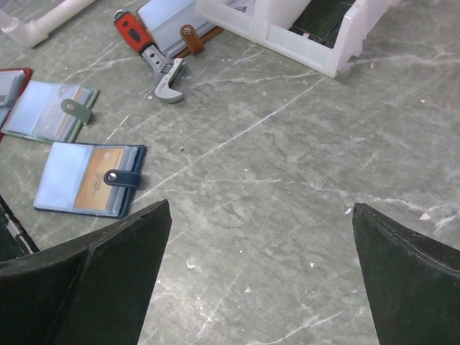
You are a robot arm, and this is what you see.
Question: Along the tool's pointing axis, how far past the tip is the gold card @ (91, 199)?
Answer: About 0.148 meters

